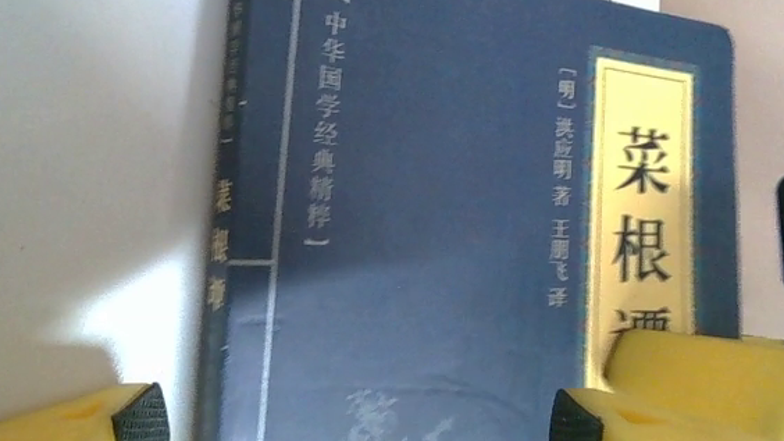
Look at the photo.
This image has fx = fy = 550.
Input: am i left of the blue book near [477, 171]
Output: yes
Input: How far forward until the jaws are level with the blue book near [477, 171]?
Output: Roughly 4.5 cm.
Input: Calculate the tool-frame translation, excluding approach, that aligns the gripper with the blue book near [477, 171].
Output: Right 2.7 cm, up 2.6 cm.
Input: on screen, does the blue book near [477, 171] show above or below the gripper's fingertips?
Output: Above.
